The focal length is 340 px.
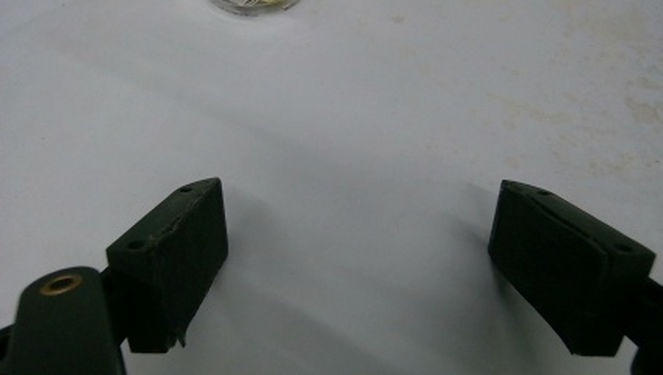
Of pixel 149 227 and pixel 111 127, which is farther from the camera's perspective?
pixel 111 127

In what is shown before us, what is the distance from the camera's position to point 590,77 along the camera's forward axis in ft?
0.449

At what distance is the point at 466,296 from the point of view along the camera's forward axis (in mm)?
97

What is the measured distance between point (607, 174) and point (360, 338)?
10.1cm

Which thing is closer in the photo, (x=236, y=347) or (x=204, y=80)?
(x=236, y=347)

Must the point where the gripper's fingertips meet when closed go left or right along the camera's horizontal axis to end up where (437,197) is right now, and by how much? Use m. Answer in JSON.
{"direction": "right", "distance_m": 0.026}

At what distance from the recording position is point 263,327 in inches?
3.64

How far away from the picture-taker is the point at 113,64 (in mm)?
137

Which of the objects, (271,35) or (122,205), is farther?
(271,35)

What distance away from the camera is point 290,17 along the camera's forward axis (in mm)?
151

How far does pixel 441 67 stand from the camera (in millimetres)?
138

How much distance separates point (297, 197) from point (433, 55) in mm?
85

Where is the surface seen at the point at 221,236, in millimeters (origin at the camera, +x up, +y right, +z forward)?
(-13, -28, 88)

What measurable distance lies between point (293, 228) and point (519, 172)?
0.260 ft

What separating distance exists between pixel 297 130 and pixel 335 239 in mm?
43

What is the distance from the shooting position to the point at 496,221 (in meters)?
0.089

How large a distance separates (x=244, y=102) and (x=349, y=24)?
61 millimetres

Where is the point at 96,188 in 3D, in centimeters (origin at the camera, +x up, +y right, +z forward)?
(0.0, -7.8, 11.2)

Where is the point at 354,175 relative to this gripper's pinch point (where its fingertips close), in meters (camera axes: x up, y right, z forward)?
(0.010, -0.001, 0.002)

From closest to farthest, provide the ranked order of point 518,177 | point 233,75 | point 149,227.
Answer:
point 149,227 < point 518,177 < point 233,75

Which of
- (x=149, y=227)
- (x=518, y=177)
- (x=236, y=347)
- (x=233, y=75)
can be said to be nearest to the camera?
(x=149, y=227)

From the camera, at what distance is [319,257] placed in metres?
0.102

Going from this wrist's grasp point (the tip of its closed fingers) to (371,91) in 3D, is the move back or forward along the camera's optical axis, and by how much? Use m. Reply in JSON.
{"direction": "forward", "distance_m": 0.020}

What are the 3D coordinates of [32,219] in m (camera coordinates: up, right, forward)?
(-0.010, -0.094, 0.106)

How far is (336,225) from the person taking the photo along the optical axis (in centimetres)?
10.6

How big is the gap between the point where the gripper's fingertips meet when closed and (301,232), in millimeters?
21

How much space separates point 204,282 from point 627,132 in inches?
5.97
